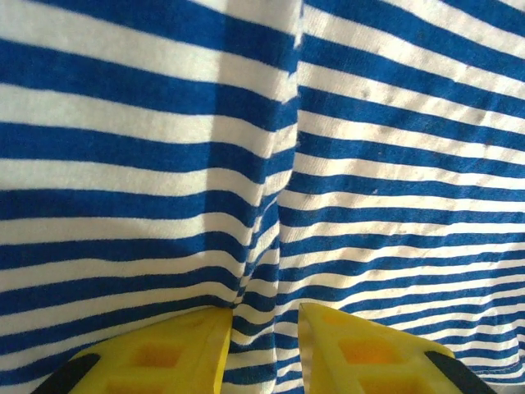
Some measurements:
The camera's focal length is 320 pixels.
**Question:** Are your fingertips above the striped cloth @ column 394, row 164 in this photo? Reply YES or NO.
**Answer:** NO.

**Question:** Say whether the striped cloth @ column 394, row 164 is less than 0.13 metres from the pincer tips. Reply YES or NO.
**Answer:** YES.

